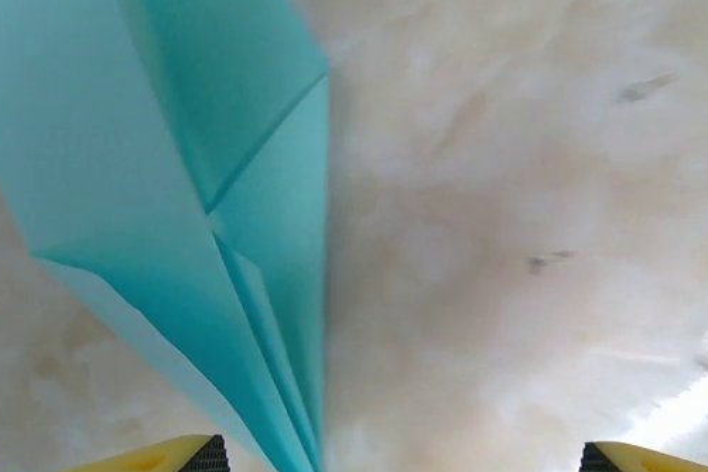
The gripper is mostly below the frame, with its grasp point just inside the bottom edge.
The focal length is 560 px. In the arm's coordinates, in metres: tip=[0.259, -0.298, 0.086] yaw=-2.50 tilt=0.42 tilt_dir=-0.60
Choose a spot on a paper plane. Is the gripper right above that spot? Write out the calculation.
Paper plane: pixel (197, 202)
Going straight down, the gripper lands at: (439, 363)
Gap right in the image ≈ -0.073 m
Gap up in the image ≈ 0.049 m
Image right, in the arm's axes = (cos(yaw), sin(yaw)) = (cos(-2.50), sin(-2.50)) = (-0.801, -0.598)
Image up, in the arm's axes = (-sin(yaw), cos(yaw)) = (0.598, -0.801)
Move = gap right × image right + gap up × image up = -0.073 × (-0.801, -0.598) + 0.049 × (0.598, -0.801) = (0.088, 0.004) m
New position = tip + move = (0.259, -0.298) + (0.088, 0.004) = (0.347, -0.294) m
Length of the move = √(0.088² + 0.004²) = 0.088 m
Lined up (within 0.02 m)? 0.088 ≥ 0.02, so no
